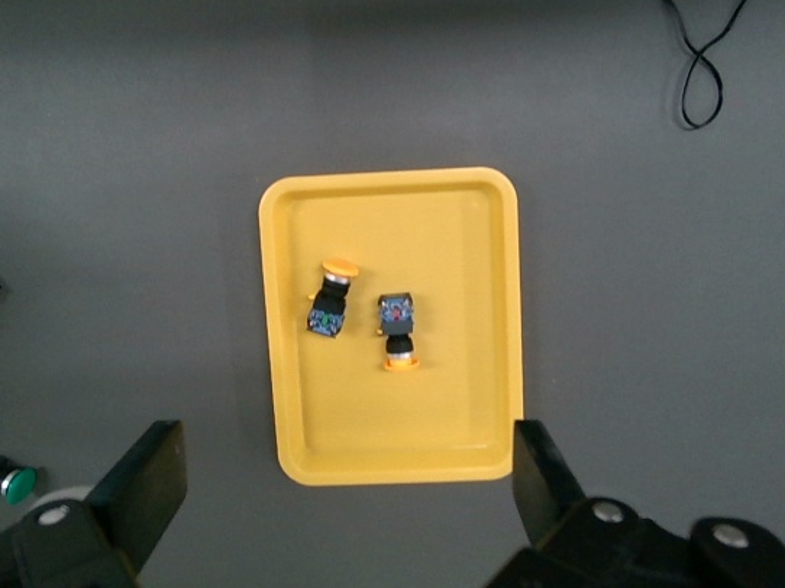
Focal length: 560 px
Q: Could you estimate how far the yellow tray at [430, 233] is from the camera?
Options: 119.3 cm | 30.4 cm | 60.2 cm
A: 60.2 cm
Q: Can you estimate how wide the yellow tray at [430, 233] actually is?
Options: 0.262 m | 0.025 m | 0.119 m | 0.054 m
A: 0.262 m
